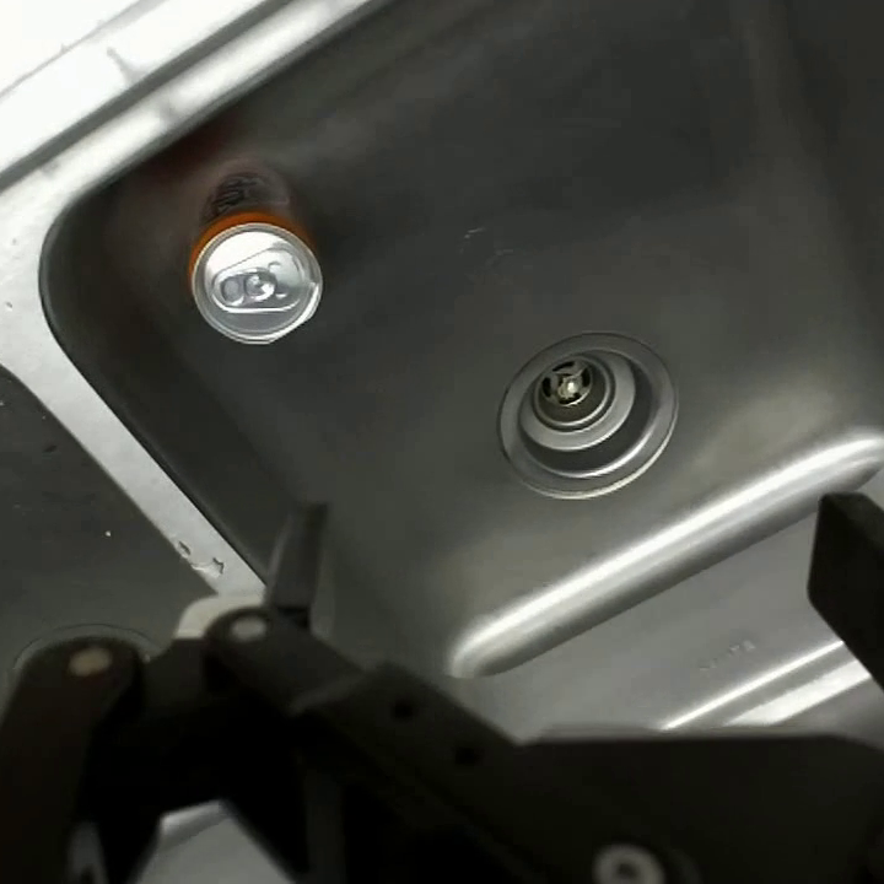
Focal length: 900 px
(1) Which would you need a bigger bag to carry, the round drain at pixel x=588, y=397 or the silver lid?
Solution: the round drain
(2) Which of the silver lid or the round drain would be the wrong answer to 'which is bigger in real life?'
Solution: the silver lid
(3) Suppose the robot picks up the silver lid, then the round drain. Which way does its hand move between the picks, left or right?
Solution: right
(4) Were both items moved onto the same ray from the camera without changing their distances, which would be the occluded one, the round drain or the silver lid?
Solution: the round drain
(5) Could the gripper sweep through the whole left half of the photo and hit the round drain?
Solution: no
